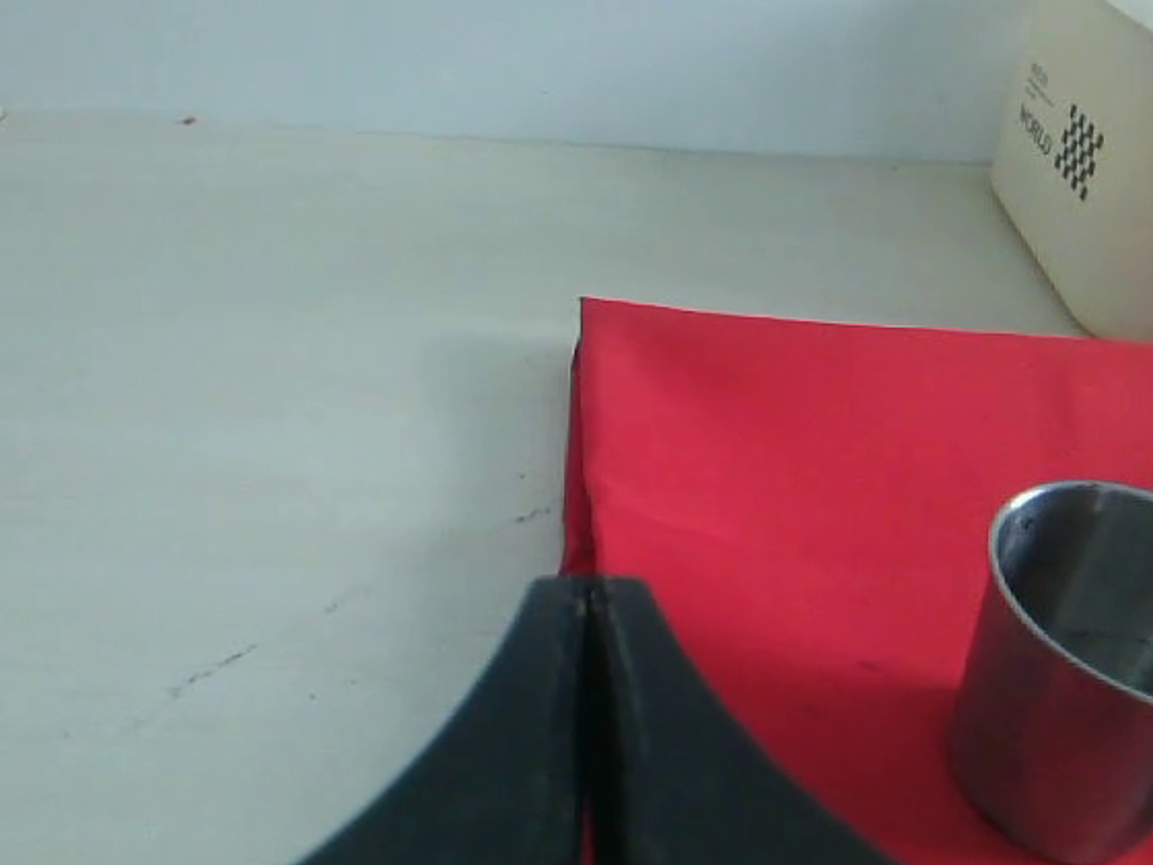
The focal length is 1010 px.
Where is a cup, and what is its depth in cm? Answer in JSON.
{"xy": [1102, 695], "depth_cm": 23.2}
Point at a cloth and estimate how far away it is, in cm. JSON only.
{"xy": [799, 478], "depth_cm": 39.2}
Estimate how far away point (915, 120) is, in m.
0.658
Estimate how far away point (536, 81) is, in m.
0.643
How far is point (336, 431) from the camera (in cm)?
41.6
